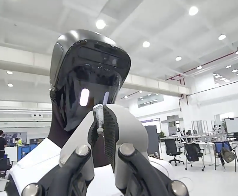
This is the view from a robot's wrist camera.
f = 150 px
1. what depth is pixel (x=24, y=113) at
561.2 cm.
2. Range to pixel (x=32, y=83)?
570.4 cm.
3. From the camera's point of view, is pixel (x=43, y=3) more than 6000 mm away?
No.
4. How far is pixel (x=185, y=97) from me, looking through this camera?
690.3 cm.
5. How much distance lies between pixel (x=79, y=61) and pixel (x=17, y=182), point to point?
23.4 cm.
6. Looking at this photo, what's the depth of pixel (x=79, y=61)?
26.5 cm.
